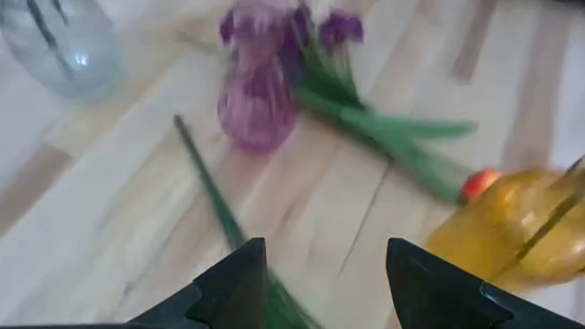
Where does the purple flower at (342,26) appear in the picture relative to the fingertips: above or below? Above.
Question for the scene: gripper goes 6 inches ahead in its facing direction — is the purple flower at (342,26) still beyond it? Yep.
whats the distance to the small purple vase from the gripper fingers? 6.1 inches.
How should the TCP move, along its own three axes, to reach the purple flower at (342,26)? Right 1.4 inches / up 3.8 inches / forward 11.1 inches.
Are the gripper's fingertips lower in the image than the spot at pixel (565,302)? Nope.
